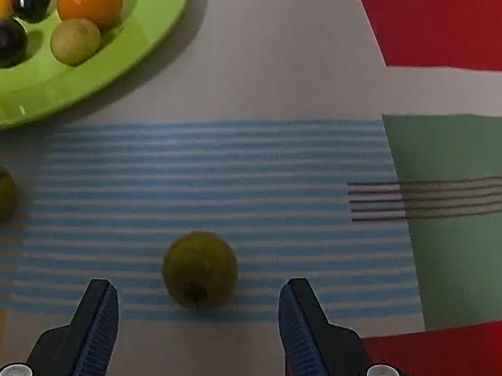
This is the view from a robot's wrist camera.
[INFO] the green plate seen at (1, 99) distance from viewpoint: 23 centimeters
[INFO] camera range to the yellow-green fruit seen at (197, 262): 15 centimeters
